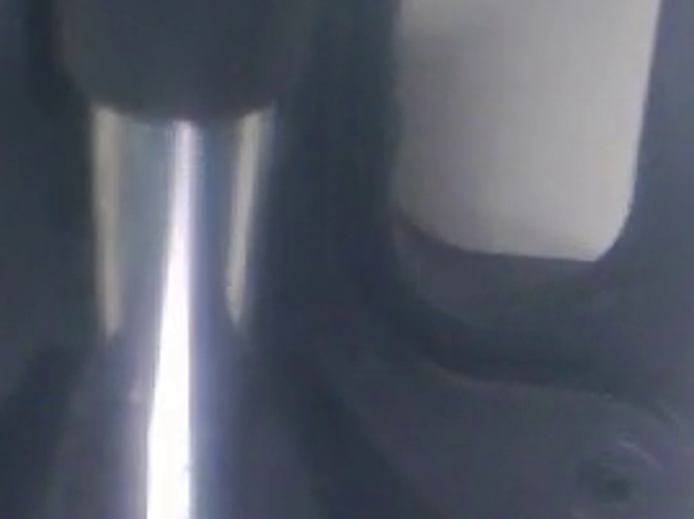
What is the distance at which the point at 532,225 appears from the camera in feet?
0.517

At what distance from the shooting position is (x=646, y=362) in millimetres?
127

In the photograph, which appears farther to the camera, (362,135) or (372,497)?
(362,135)

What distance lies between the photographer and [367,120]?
11.9cm

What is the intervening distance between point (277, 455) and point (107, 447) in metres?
0.025

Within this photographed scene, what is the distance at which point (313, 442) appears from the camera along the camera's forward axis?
0.097 meters

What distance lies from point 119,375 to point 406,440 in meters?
0.030

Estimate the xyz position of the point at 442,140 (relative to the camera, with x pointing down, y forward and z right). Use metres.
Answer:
(-0.014, 0.154, 0.011)

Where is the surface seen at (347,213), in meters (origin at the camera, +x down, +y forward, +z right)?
(-0.004, 0.121, 0.000)

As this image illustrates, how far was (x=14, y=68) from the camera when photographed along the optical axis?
0.123m

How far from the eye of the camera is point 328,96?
0.116 m

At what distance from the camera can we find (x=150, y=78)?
0.101m

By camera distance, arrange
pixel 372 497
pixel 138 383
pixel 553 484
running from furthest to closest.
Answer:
pixel 553 484, pixel 138 383, pixel 372 497

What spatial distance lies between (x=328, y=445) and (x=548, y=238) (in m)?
0.068

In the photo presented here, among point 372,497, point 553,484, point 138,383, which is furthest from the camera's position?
point 553,484

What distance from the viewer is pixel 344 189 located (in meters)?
0.120

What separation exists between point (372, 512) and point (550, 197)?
2.98 inches

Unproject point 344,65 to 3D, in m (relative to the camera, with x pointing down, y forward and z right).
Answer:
(-0.018, 0.115, 0.000)

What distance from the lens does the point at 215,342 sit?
0.376 ft

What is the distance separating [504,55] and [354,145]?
0.121 feet

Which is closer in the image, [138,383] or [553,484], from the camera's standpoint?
[138,383]

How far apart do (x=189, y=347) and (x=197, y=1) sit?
0.032 metres
